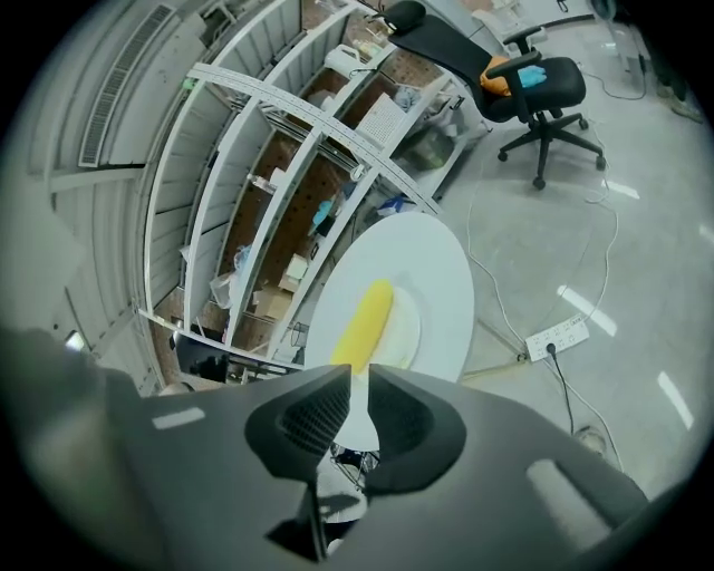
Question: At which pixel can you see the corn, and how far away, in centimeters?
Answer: (367,318), 22.7 centimetres

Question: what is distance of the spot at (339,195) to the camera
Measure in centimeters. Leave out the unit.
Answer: 114.2

